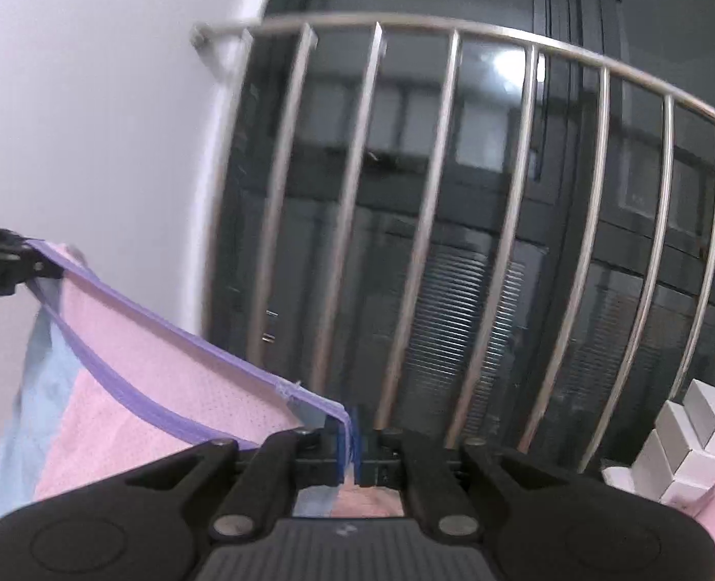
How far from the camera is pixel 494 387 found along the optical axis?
697 millimetres

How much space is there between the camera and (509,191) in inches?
25.25

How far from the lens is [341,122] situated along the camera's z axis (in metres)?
0.696

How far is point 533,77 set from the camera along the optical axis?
0.512 m

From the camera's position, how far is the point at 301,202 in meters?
0.747

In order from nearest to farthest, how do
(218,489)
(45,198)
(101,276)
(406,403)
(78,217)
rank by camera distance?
(218,489)
(45,198)
(78,217)
(101,276)
(406,403)

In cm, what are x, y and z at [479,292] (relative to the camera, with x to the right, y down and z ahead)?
(22.8, 0.2, 68.9)

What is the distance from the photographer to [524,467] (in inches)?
2.83

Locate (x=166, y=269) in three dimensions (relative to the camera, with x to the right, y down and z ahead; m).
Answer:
(-0.412, -0.052, 0.758)

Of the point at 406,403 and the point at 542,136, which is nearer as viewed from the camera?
the point at 542,136

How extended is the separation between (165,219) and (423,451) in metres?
0.780

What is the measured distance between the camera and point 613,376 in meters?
0.580

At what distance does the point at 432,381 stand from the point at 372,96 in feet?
1.776

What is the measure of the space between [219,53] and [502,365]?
89.4 cm

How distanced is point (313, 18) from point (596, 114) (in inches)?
21.09

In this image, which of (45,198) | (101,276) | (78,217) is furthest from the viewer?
(101,276)

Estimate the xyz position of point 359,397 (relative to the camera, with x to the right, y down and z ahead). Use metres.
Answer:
(0.005, 0.220, 0.765)

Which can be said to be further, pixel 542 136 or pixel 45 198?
pixel 542 136

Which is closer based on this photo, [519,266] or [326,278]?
[519,266]

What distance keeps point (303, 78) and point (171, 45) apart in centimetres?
27.6

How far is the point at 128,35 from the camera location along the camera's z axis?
0.463 meters

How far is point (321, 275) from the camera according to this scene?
75.7 cm

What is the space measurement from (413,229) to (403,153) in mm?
146
